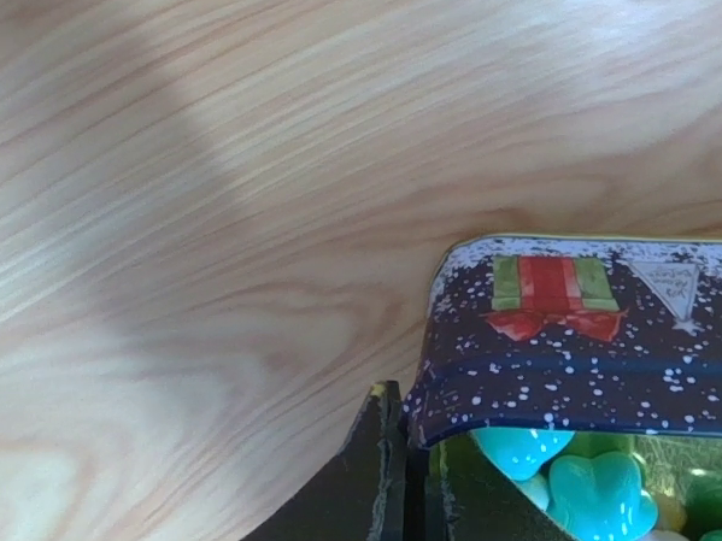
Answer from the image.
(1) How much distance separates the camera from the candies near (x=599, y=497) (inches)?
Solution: 5.8in
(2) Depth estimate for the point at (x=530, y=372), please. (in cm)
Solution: 10.1cm
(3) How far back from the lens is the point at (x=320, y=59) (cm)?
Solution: 13.2cm
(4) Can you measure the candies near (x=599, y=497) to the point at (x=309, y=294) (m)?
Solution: 0.069m
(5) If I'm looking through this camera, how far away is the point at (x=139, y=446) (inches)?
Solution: 6.4in
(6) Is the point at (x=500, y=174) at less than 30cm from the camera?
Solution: yes
